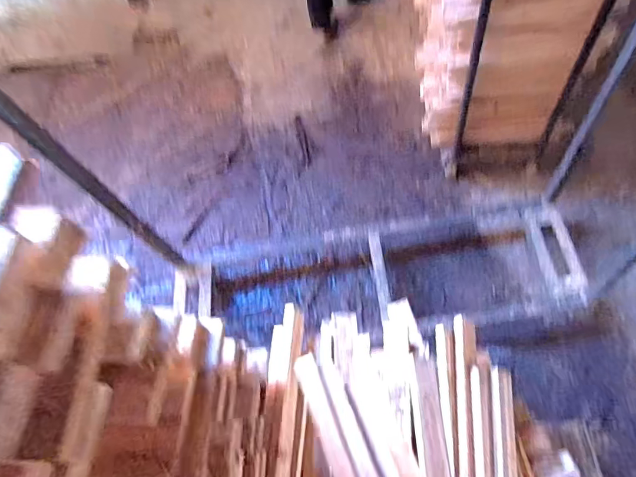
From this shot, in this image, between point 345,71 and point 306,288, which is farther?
point 345,71

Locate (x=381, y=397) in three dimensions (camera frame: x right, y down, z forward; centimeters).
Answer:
(13.1, 30.8, 90.5)

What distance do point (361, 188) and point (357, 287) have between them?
0.502 meters

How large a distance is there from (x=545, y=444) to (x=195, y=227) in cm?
170.1

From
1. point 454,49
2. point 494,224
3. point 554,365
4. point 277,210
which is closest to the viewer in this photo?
point 454,49

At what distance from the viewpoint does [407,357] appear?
929 mm

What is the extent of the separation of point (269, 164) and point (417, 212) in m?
0.781

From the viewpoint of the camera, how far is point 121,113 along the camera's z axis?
255.3cm

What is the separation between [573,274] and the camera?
162.1 centimetres

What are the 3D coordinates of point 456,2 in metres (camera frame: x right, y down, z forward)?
(0.439, -0.748, 1.310)

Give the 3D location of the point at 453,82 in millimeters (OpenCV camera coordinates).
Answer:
(510, -588, 1586)

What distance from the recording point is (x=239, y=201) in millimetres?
2207

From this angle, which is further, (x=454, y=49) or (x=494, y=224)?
(x=494, y=224)

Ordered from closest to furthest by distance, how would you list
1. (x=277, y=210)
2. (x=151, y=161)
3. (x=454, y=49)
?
(x=454, y=49)
(x=277, y=210)
(x=151, y=161)

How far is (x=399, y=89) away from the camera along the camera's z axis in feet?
7.725

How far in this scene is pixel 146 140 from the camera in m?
2.439

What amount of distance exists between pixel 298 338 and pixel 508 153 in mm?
1425

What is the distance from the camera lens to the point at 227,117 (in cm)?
243.6

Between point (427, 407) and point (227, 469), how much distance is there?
0.401m

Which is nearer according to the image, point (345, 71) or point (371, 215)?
point (371, 215)

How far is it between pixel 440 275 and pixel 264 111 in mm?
1290

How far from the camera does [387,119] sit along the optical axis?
2261 millimetres

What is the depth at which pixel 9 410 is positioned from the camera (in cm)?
30.9
